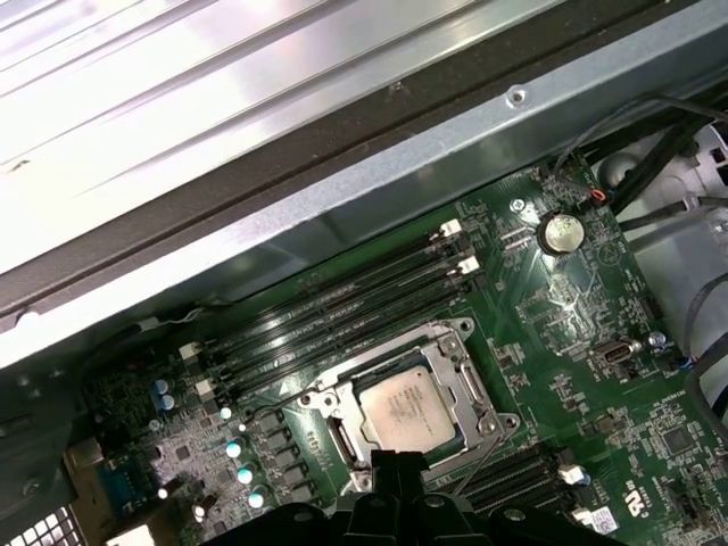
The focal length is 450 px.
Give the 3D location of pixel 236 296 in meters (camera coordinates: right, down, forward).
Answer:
(-0.069, 0.009, 0.242)

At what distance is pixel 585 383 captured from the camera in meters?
0.235

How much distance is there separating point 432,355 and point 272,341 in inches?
3.37

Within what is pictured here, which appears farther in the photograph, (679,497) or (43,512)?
(679,497)

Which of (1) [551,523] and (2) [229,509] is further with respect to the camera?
(2) [229,509]

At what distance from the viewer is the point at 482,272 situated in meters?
0.239

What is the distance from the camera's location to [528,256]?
0.239 metres

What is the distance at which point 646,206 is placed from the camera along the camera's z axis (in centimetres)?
25.2

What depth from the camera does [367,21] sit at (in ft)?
0.881

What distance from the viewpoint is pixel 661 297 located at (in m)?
0.248

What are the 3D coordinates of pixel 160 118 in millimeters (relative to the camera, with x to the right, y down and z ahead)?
(-124, -98, 274)

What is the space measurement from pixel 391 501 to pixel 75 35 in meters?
0.323

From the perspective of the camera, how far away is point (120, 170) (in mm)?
275

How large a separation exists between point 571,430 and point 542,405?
20 millimetres

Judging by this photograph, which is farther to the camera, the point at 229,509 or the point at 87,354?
the point at 229,509

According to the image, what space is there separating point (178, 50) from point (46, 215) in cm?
13.1

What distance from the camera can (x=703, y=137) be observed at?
0.238m

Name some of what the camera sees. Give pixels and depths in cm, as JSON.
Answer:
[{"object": "cpu cover", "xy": [463, 370], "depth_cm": 23.2}, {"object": "case wall", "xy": [341, 193], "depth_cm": 9.5}, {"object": "silver cpu", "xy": [406, 406], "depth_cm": 23.2}]
